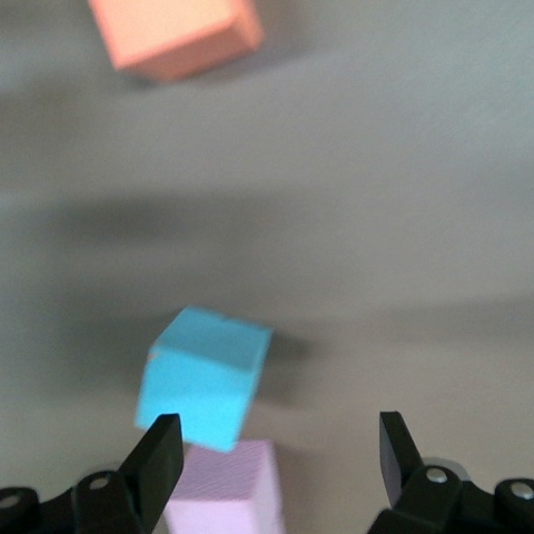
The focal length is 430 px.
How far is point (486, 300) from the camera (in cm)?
27.7
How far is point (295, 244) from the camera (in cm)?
28.0
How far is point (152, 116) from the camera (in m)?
0.265
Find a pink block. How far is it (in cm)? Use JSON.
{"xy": [226, 494], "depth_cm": 27.8}
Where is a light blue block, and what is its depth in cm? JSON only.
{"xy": [204, 366], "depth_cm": 24.7}
